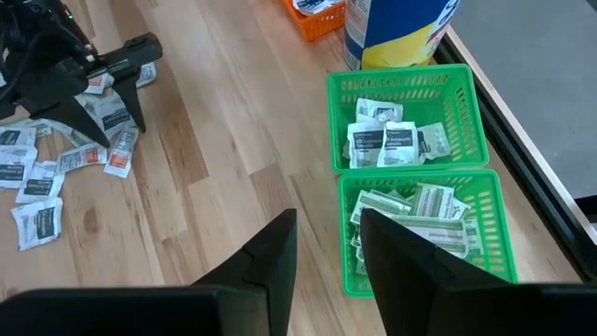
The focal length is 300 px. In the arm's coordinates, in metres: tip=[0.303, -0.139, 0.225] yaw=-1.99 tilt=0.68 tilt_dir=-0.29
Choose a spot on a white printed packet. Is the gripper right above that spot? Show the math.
White printed packet: at (35, 216)
Spot straight below the gripper: (335, 249)
Gap right in the picture ~ -0.360 m
Gap up in the picture ~ 0.036 m
Picture right, in the arm's axes = (cos(yaw), sin(yaw)) = (cos(-1.99), sin(-1.99)) = (-0.407, -0.913)
Picture up, in the arm's axes = (-sin(yaw), cos(yaw)) = (0.913, -0.407)
Move = gap right * picture right + gap up * picture up = -0.360 * (-0.407, -0.913) + 0.036 * (0.913, -0.407) = (0.179, 0.314) m
Goal = tip + move = (0.303, -0.139) + (0.179, 0.314) = (0.482, 0.175) m
Distance to move = sqrt(0.179**2 + 0.314**2) = 0.361 m
Lined up (within 0.02 m)? 0.361 >= 0.02, so no
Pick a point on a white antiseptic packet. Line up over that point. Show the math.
White antiseptic packet: at (117, 168)
Spot straight below the gripper: (335, 249)
Gap right in the picture ~ -0.269 m
Gap up in the picture ~ 0.096 m
Picture right, in the arm's axes = (cos(yaw), sin(yaw)) = (cos(-1.99), sin(-1.99)) = (-0.407, -0.913)
Picture up, in the arm's axes = (-sin(yaw), cos(yaw)) = (0.913, -0.407)
Move = gap right * picture right + gap up * picture up = -0.269 * (-0.407, -0.913) + 0.096 * (0.913, -0.407) = (0.197, 0.207) m
Goal = tip + move = (0.303, -0.139) + (0.197, 0.207) = (0.500, 0.068) m
Distance to move = sqrt(0.197**2 + 0.207**2) = 0.286 m
Lined up to begin with (within 0.02 m)? 0.286 >= 0.02, so no
